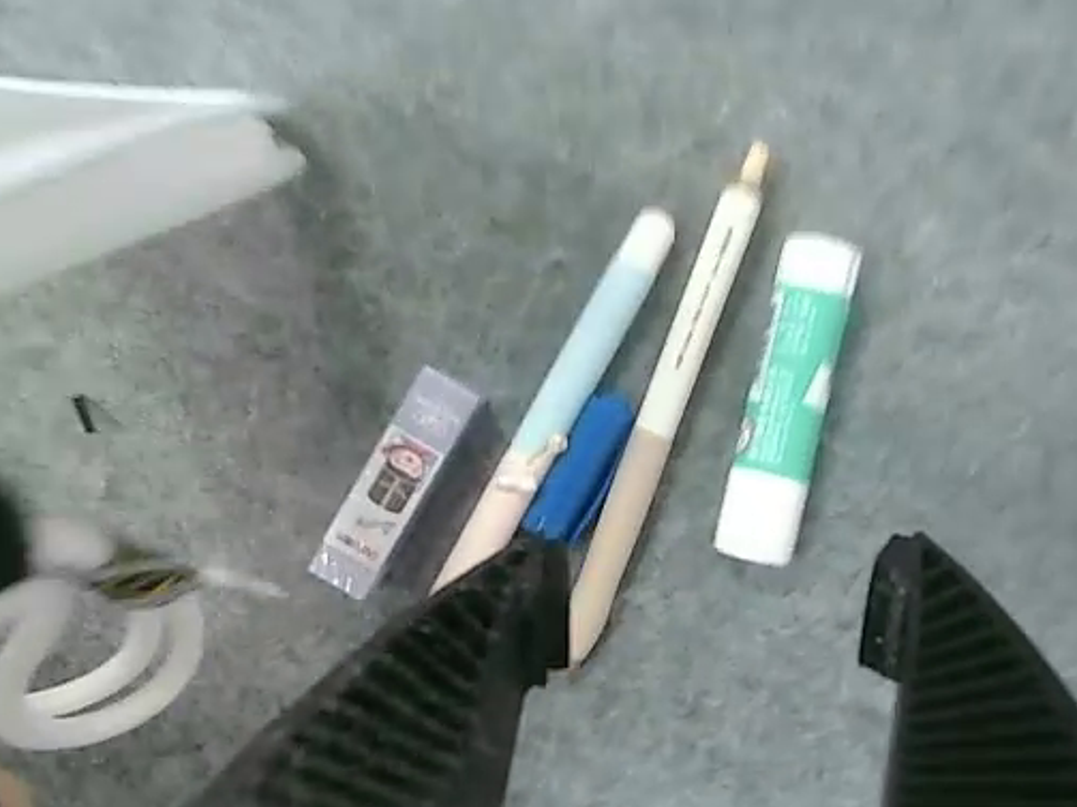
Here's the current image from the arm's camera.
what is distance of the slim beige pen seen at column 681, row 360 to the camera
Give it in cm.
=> 24cm.
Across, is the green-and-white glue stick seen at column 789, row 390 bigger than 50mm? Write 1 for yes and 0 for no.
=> 0
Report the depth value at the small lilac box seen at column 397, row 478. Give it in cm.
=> 24cm.
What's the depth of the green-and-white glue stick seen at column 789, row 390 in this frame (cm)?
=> 23cm.
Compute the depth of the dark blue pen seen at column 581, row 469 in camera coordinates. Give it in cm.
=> 24cm.
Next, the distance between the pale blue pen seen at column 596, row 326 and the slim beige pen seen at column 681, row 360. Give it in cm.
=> 2cm.
